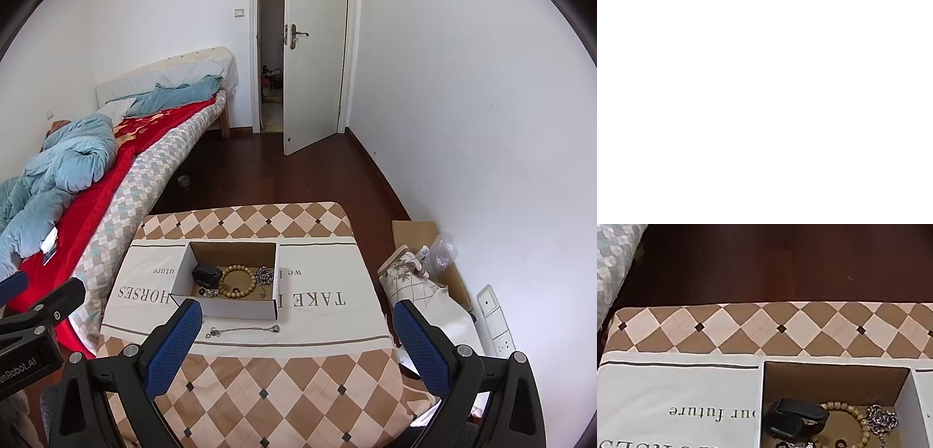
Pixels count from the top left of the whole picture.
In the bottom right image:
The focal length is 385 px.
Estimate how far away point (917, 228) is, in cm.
175.0
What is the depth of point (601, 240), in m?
0.75
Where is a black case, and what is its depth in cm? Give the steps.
Pixel: (794, 417)
Edges: (763, 415), (825, 426)
Size in pixels = sqrt((825 - 763)**2 + (426 - 415)**2) = 63 px
Actual size ~ 7.1 cm
Depth = focal length * actual size / size in pixels = 385 * 7.1 / 63 = 43.4 cm
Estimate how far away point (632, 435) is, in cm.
44.4
